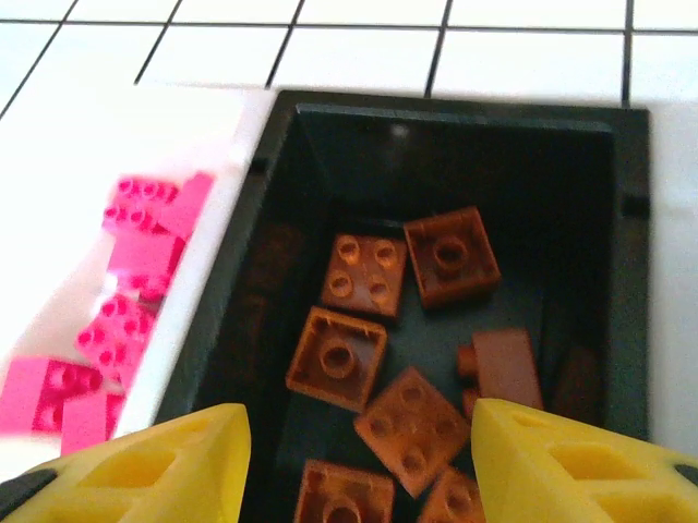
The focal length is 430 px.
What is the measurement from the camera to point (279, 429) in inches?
7.01

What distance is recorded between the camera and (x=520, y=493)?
68mm

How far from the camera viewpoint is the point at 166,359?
0.12 meters

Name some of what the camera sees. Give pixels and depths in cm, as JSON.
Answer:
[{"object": "black bin", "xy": [458, 114], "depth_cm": 13.7}, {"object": "magenta-pink bricks", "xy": [120, 316], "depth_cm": 19.7}]

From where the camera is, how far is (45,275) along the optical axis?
0.24m

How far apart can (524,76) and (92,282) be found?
256mm

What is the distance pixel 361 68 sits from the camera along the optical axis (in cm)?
25.9

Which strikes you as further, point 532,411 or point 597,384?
point 597,384

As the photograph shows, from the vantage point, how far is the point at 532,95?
0.746 ft

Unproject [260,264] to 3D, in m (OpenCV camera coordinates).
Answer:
(-0.029, -0.001, 0.142)

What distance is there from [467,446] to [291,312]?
0.278ft

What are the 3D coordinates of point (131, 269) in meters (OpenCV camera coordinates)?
(-0.098, 0.002, 0.193)

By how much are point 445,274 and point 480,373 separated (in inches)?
1.69

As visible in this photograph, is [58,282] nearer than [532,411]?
No

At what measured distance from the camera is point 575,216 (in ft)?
0.48

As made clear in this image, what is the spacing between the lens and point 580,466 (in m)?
0.07

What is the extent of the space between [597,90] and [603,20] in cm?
5.1

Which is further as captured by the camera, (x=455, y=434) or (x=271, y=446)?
(x=271, y=446)
